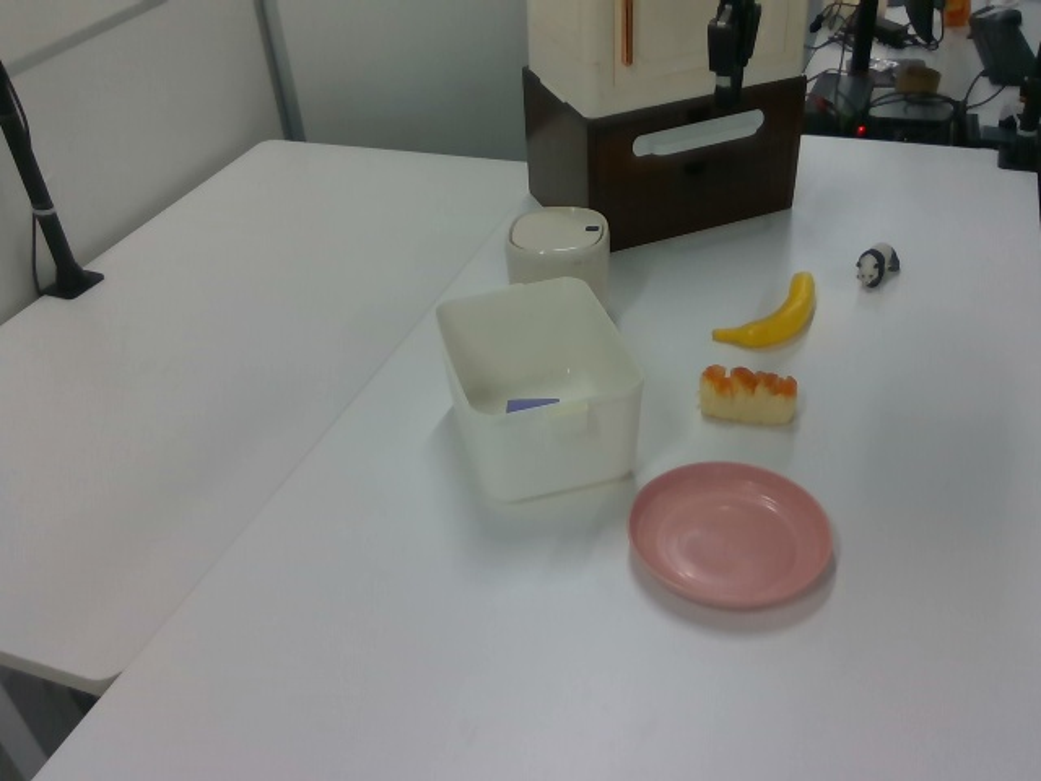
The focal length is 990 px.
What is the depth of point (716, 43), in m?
1.05
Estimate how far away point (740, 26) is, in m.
1.07
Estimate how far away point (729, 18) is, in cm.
104.5
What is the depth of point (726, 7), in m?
1.05
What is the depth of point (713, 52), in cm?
105.8
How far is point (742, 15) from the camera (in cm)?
106.3
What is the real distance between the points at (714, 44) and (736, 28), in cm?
3.3
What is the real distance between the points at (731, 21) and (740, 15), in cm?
1.8
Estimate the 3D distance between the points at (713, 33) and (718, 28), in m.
0.007
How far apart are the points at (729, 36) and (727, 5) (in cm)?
3.9
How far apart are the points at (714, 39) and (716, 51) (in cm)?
1.4
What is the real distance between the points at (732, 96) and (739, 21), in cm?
8.2
